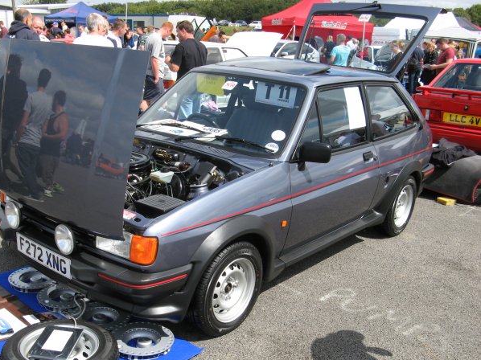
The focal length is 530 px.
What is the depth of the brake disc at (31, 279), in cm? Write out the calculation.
Opposite edges: (7, 277), (55, 282)
True size ≈ 37.3 cm
Size in pixels = √((55 - 7)² + (282 - 277)²) = 48 px
Distance from the camera = focal length × true size / size in pixels = 530 × 37.3 / 48 = 411.9 cm
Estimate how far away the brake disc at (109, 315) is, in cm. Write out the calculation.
Opposite edges: (87, 305), (128, 322)
True size ≈ 31.1 cm
Size in pixels = √((128 - 87)² + (322 - 305)²) = 44 px
Distance from the camera = focal length × true size / size in pixels = 530 × 31.1 / 44 = 374.6 cm
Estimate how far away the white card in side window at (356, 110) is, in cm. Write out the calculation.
Opposite edges: (352, 87), (357, 128)
True size ≈ 37.0 cm
Size in pixels = √((357 - 352)² + (128 - 87)²) = 41 px
Distance from the camera = focal length × true size / size in pixels = 530 × 37.0 / 41 = 478.3 cm
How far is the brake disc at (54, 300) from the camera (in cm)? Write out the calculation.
Opposite edges: (36, 296), (78, 307)
True size ≈ 31.5 cm
Size in pixels = √((78 - 36)² + (307 - 296)²) = 43 px
Distance from the camera = focal length × true size / size in pixels = 530 × 31.5 / 43 = 388.3 cm
